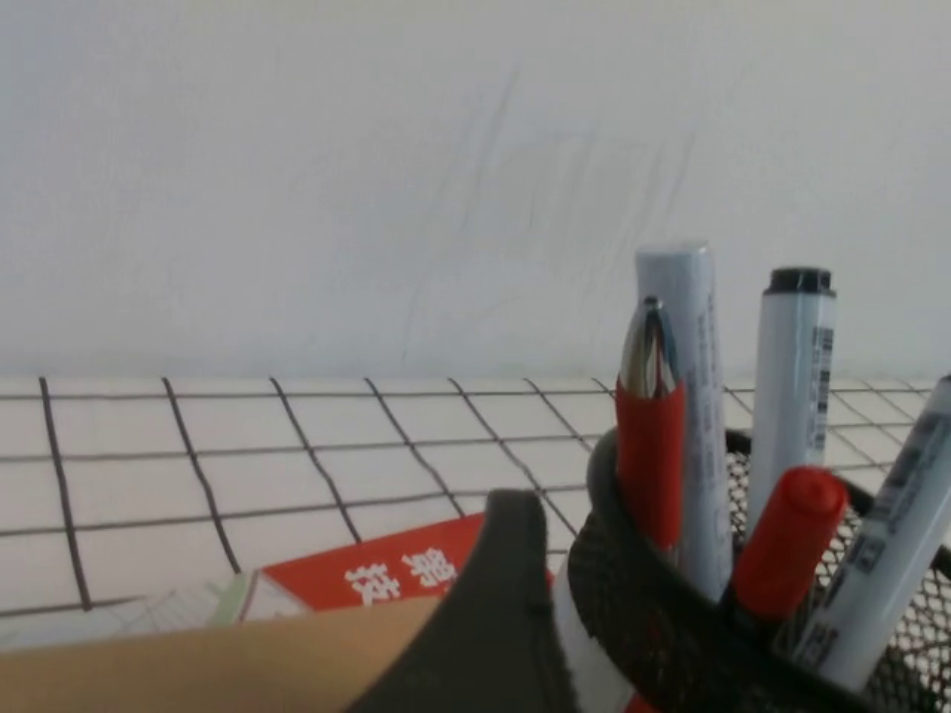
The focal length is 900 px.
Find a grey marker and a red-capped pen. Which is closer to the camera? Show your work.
Grey marker: at (703, 401), depth ~ 18.5 cm
Red-capped pen: at (780, 542), depth ~ 14.7 cm
Compare the depths: 14.7 < 18.5
Answer: red-capped pen
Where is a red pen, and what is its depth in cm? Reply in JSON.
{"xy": [653, 447], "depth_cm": 16.0}
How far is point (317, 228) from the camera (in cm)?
39.4
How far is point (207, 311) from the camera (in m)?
0.391
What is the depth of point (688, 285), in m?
0.176
